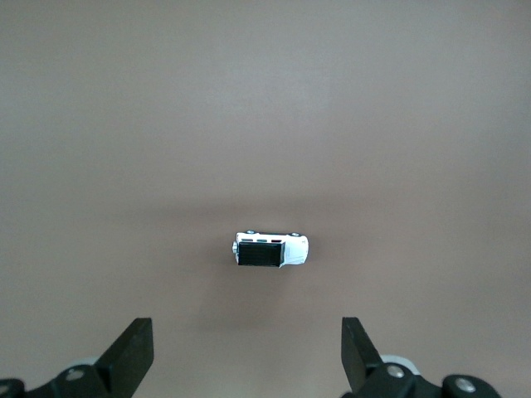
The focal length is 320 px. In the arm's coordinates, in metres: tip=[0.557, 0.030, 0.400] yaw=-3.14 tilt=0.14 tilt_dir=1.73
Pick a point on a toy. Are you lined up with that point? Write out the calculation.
Toy: pixel (260, 249)
Spot straight below the gripper: (257, 186)
Gap right in the picture ≈ 0.004 m
Gap up in the picture ≈ -0.097 m
Picture right, in the arm's axes = (cos(yaw), sin(yaw)) = (cos(-3.14), sin(-3.14)) = (-1.000, -0.002)
Picture up, in the arm's axes = (-sin(yaw), cos(yaw)) = (0.002, -1.000)
Move = gap right × picture right + gap up × picture up = 0.004 × (-1.000, -0.002) + (-0.097) × (0.002, -1.000) = (-0.004, 0.097) m
Goal = tip + move = (0.557, 0.030) + (-0.004, 0.097) = (0.553, 0.127) m
Distance to move = √((-0.004)² + 0.097²) = 0.097 m
Lined up (within 0.02 m)? 0.097 ≥ 0.02, so no
